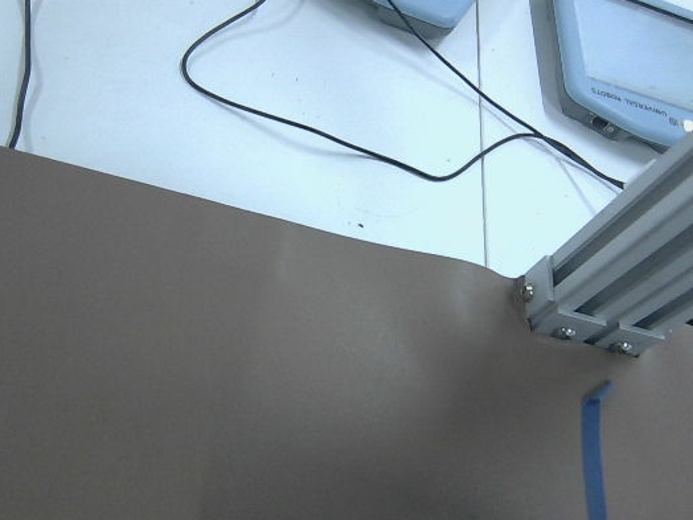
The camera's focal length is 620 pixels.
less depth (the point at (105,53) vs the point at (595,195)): point at (105,53)
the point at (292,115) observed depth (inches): 19
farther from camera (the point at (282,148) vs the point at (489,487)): point at (282,148)
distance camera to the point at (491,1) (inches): 26
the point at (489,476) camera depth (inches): 10
